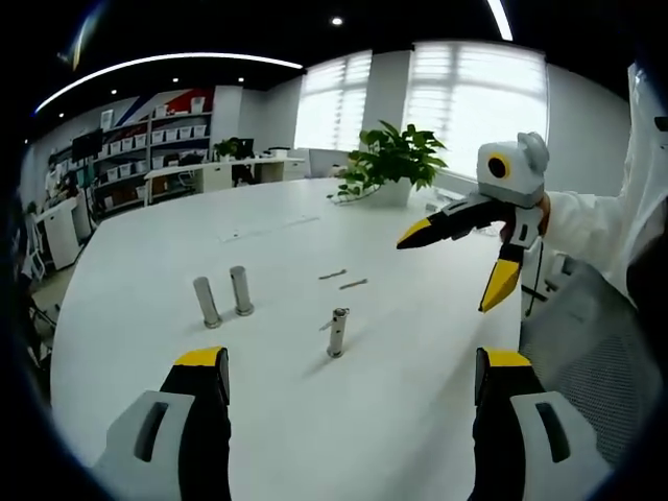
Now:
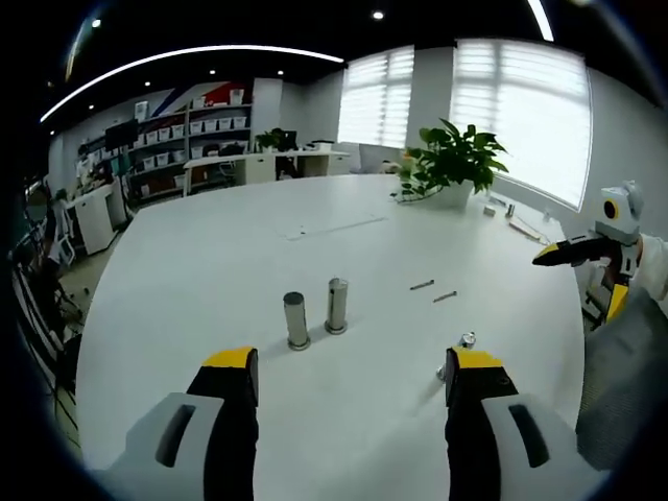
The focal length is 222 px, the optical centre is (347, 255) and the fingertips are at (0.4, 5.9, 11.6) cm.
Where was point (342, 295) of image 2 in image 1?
[241, 281]
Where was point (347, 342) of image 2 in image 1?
[255, 324]
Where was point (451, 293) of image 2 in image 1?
[360, 281]
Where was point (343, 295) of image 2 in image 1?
[242, 281]
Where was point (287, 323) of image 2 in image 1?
[199, 304]
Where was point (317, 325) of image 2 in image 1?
[228, 309]
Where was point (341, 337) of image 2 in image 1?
[249, 318]
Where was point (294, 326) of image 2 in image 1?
[207, 309]
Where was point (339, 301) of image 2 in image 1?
[239, 286]
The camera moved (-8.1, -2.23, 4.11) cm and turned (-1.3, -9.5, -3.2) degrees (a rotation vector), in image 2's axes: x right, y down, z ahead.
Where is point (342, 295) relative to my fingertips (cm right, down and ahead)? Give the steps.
In image 1: (241, 281)
Lens distortion: too large to triangulate
Depth by eye ≈ 22.2 cm
Right of the camera = (x - centre x) * depth / focal length = (342 - 347) * 22.2 / 222 = -0.5 cm
Down from the camera = (y - centre y) * depth / focal length = (295 - 255) * 22.2 / 222 = 4.0 cm
From the fingertips = (right, down, depth) - fingertips = (-0.5, 4.0, 22.2) - (0.4, 5.9, 11.6) = (-0.9, -1.9, 10.6) cm
Between the fingers? no
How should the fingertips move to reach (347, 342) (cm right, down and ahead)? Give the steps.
In image 1: (255, 324)
Lens distortion: too large to triangulate
Depth by eye ≈ 23.1 cm
Right of the camera ≈ -0.1 cm
Down from the camera ≈ 9.7 cm
From the fingertips = (right, down, depth) - fingertips = (-0.1, 9.7, 23.1) - (0.4, 5.9, 11.6) = (-0.5, 3.8, 11.5) cm
Between the fingers? no
